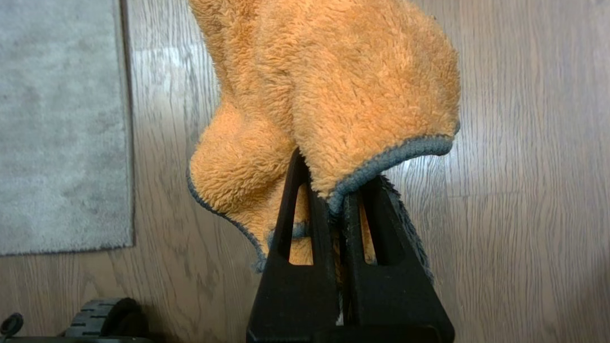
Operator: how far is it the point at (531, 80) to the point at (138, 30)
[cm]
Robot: ~68.2 cm.
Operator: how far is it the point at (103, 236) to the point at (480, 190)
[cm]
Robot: ~63.9 cm.
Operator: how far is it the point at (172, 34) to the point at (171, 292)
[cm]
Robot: ~44.6 cm.
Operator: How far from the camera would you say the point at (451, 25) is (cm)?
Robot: ~60.7 cm.
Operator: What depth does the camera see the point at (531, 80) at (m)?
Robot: ~0.610 m.
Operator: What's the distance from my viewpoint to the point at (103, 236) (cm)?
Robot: ~60.0 cm.
